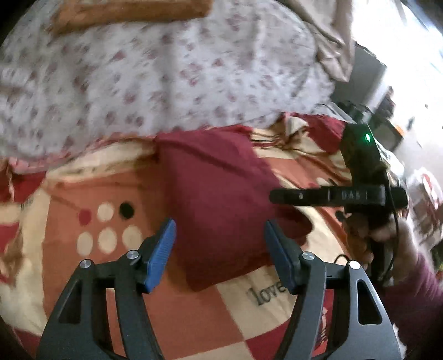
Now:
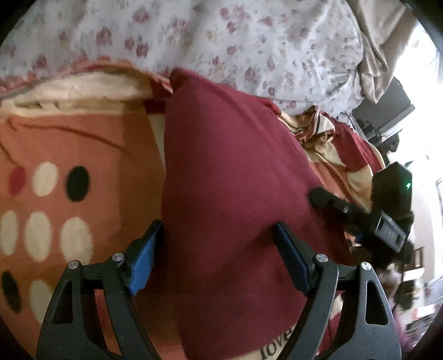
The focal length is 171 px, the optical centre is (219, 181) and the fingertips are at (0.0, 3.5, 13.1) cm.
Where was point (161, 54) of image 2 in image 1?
[152, 120]
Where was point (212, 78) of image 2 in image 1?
[192, 126]
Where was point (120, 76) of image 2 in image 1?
[130, 143]
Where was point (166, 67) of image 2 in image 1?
[158, 128]
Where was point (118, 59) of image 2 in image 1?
[126, 133]
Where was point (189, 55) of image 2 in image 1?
[170, 115]
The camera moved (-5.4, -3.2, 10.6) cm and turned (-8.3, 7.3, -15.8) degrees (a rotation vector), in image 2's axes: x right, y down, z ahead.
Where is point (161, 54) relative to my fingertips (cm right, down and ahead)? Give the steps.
Same point in image 1: (152, 120)
Lens distortion: too large to triangulate
Depth by eye ≈ 18.8 cm
Right of the camera ≈ -8.5 cm
Down from the camera ≈ -18.6 cm
Offset = (right, down, depth) - fingertips = (-8.5, -18.6, 18.8) - (0.0, 3.5, 13.1) = (-8.5, -22.1, 5.7) cm
Between the fingers? no
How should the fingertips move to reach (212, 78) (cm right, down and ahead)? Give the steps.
Same point in image 1: (192, 126)
Lens distortion: large, but it mostly cancels out here
Without the rotation = (192, 126) rotated by (8.3, -7.3, 15.8) degrees = (188, 87)
Parallax in x = 188 - 212 = -24 px
Pixels from centre = 188 - 219 = -31 px
Depth = (focal length · move right - pixels from centre · move ahead) / parallax = (171 · (-5.4) - (-31) · 10.6) / (-24) = (-923.4 - (-328.6)) / (-24) = -594.8 / (-24) = 24.8 cm
Right of the camera ≈ -1.1 cm
Down from the camera ≈ -17.0 cm
Offset = (right, down, depth) - fingertips = (-1.1, -17.0, 24.8) - (0.0, 3.5, 13.1) = (-1.1, -20.5, 11.7) cm
Between the fingers? no
